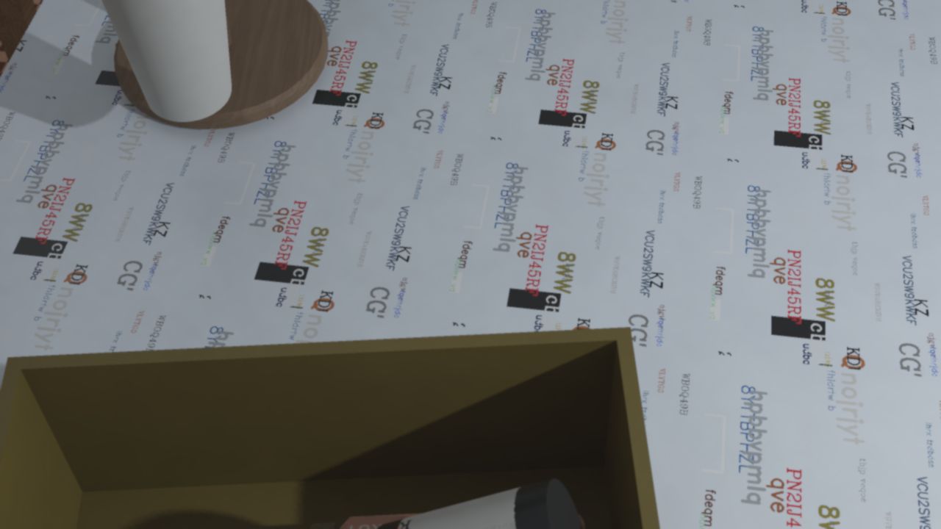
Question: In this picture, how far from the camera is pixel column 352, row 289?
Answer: 81.0 cm

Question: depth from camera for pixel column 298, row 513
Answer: 71.0 cm

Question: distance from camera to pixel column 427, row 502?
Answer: 71.2 cm

